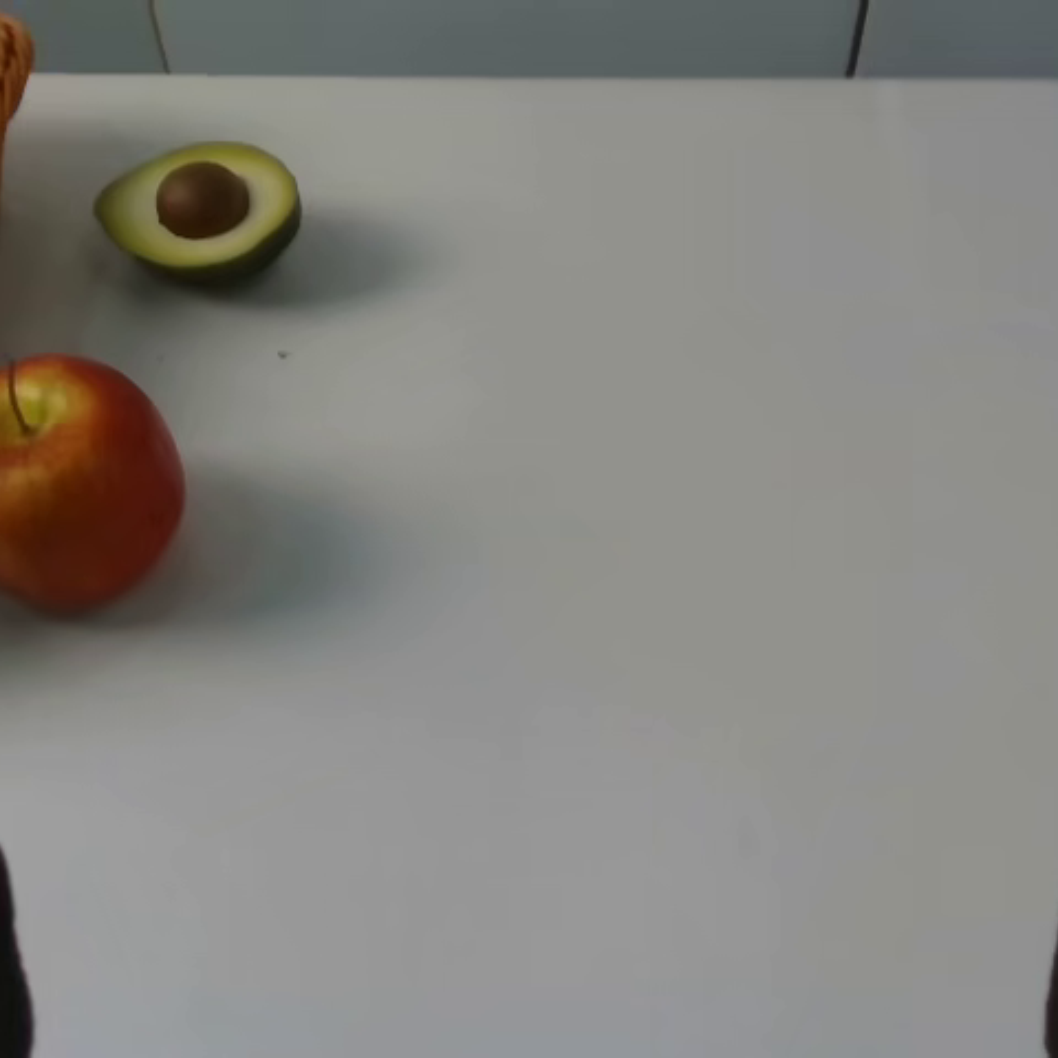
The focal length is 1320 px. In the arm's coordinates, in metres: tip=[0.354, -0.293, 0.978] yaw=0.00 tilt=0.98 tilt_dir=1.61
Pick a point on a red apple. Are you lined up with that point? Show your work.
Red apple: at (56, 483)
Going straight down, the gripper lands: below the image
Error right in the image ≈ -0.148 m
Error up in the image ≈ 0.204 m
Image right, in the arm's axes = (cos(yaw), sin(yaw)) = (cos(0.00), sin(0.00)) = (1.000, 0.000)
Image up, in the arm's axes = (-sin(yaw), cos(yaw)) = (0.000, 1.000)
Move = error right · image right + error up · image up = -0.148 · (1.000, 0.000) + 0.204 · (0.000, 1.000) = (-0.148, 0.204) m
New position = tip + move = (0.354, -0.293) + (-0.148, 0.204) = (0.206, -0.089) m
Length of the move = √((-0.148)² + 0.204²) = 0.252 m
Lined up (within 0.02 m)? 0.252 ≥ 0.02, so no
